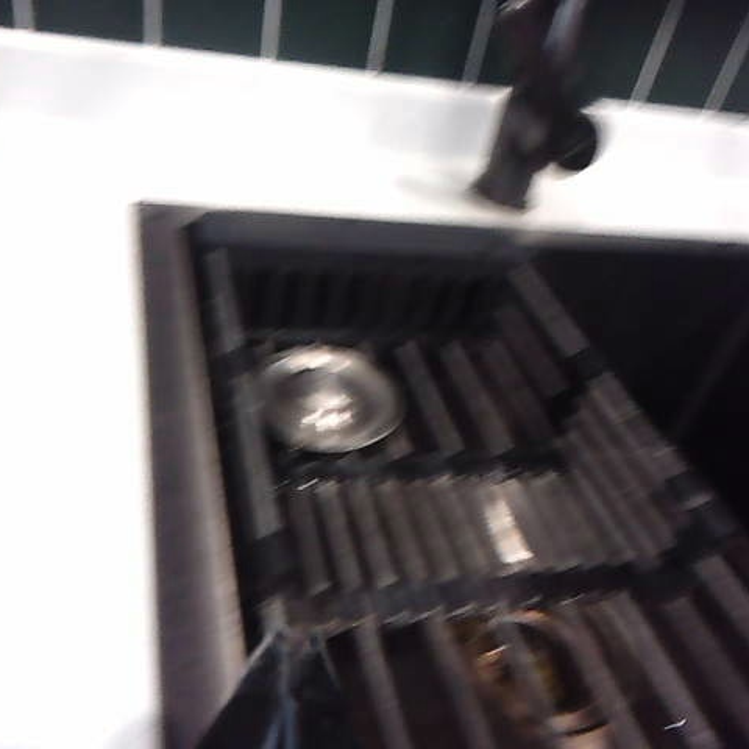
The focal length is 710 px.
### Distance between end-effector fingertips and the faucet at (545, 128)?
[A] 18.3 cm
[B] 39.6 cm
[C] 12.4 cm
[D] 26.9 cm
B

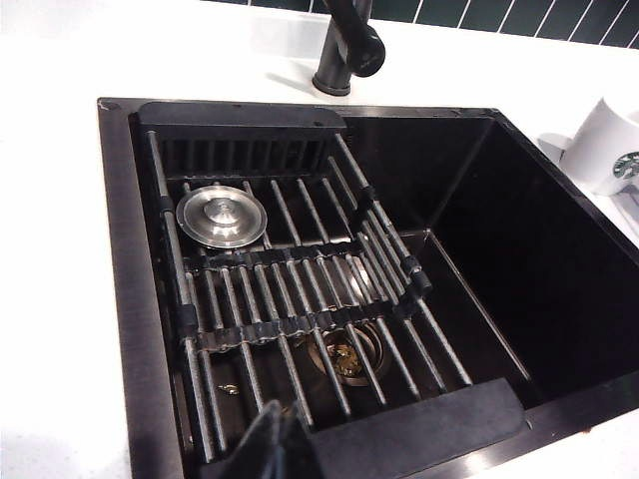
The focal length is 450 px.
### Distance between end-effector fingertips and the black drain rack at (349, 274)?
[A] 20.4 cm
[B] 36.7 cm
B

